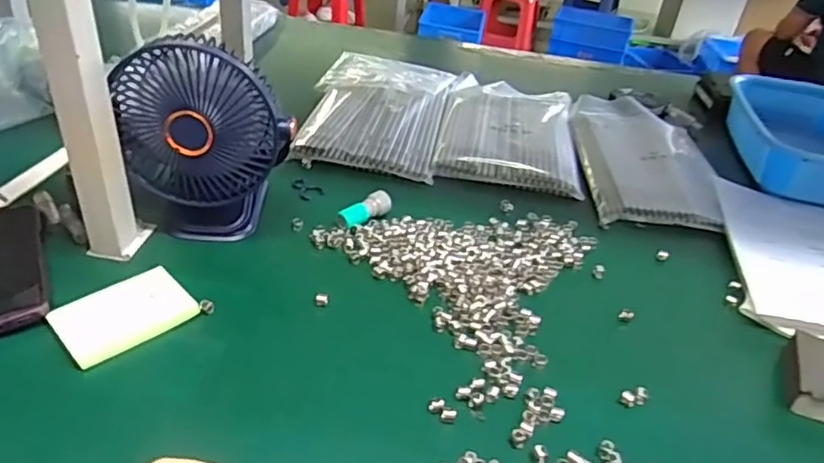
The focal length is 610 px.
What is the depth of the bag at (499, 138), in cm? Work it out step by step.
Endpoints: (432, 161), (581, 187)
Actual size ≈ 21.6 cm
Apparent size = √((581 − 432)² + (187 − 161)²) = 151 px
Depth = focal length × actual size ÷ apparent size = 610 × 21.6 ÷ 151 = 87.3 cm
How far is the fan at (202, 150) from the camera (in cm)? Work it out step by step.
Endpoints: (201, 36), (201, 241)
Actual size ≈ 19.1 cm
Apparent size = 241 − 36 = 205 px
Depth = focal length × actual size ÷ apparent size = 610 × 19.1 ÷ 205 = 56.8 cm
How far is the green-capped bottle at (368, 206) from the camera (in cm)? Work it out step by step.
Endpoints: (341, 220), (390, 196)
Actual size ≈ 5.8 cm
Apparent size = √((390 − 341)² + (220 − 196)²) = 55 px
Depth = focal length × actual size ÷ apparent size = 610 × 5.8 ÷ 55 = 64.3 cm
